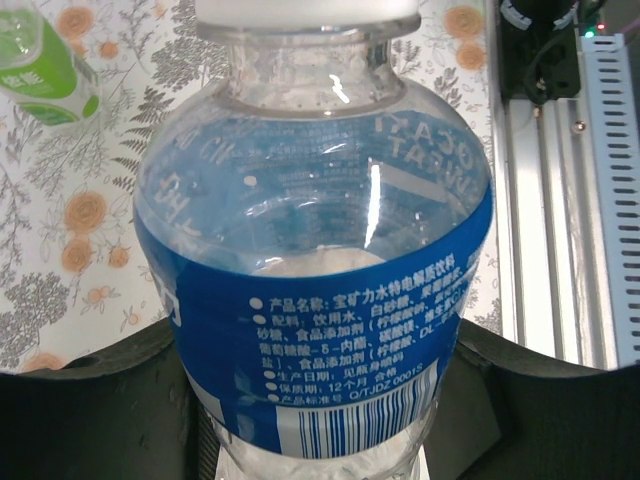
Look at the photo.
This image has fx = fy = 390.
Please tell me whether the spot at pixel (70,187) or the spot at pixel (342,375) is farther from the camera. The spot at pixel (70,187)
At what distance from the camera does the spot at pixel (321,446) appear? Roughly 0.066 metres
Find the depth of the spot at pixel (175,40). Roughly 0.400 metres
